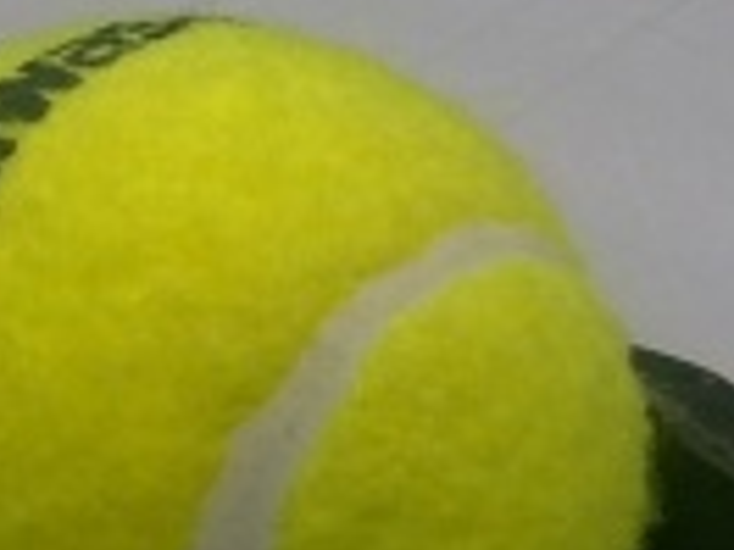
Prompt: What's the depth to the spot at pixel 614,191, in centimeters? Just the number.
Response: 30.1

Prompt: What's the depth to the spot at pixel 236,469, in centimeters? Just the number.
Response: 5.3

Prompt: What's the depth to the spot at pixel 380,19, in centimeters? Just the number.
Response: 35.2

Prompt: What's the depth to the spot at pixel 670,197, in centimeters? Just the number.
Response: 30.2

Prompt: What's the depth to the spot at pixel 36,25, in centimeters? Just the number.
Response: 31.7

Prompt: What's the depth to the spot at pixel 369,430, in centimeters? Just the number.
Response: 5.5

